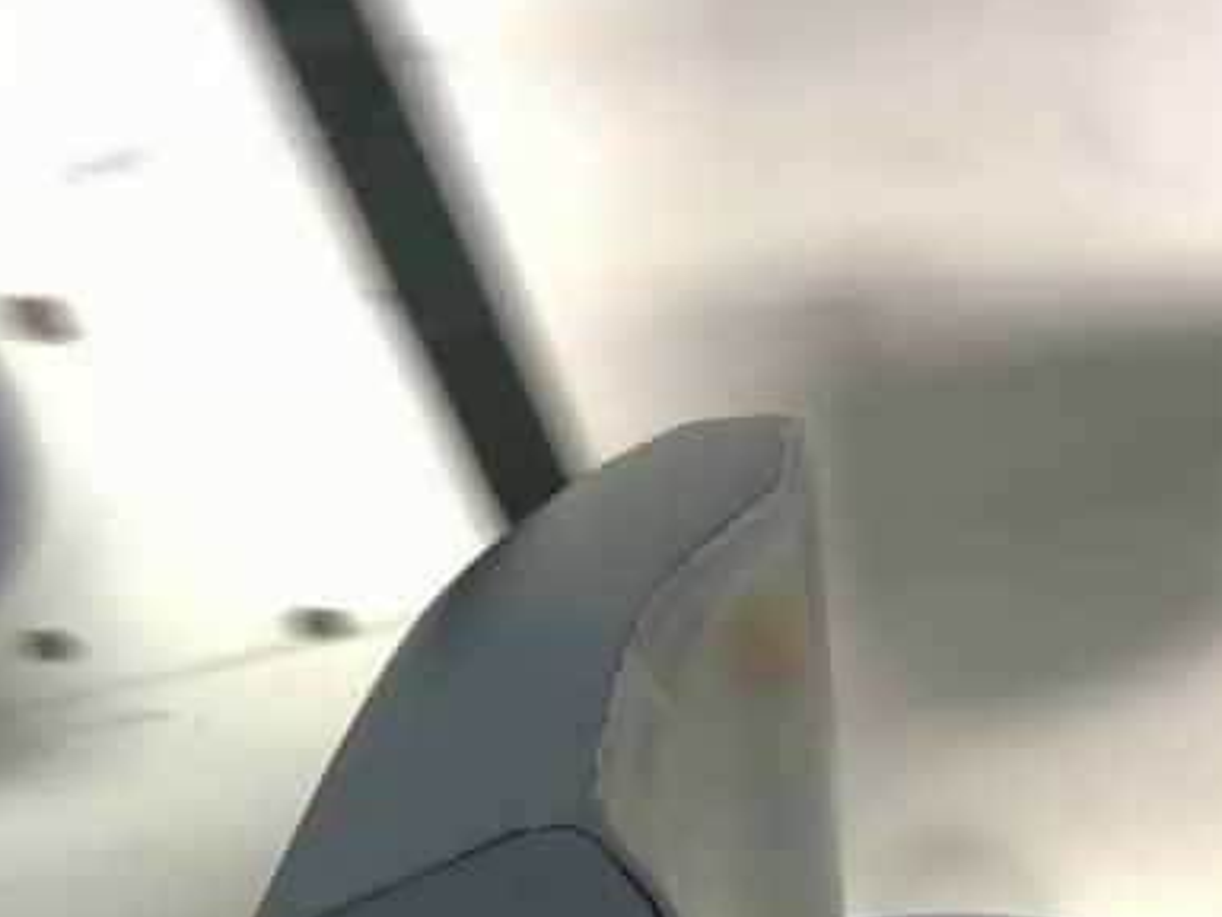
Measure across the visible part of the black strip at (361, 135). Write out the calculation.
True span ≈ 1.3 cm
Edges: (328, 152), (408, 113)
Span in the image = √((408 - 328)² + (152 - 113)²) = 89 px
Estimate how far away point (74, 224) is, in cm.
18.4
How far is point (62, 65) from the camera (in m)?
0.17
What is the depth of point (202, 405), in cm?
20.4
